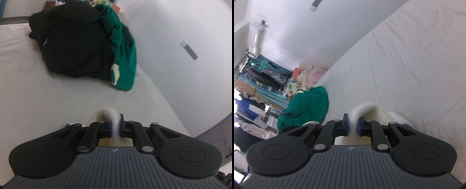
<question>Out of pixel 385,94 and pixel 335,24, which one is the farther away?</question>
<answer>pixel 335,24</answer>
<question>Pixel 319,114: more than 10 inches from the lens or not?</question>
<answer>yes</answer>
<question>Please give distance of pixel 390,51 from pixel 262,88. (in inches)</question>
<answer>68.1 inches</answer>
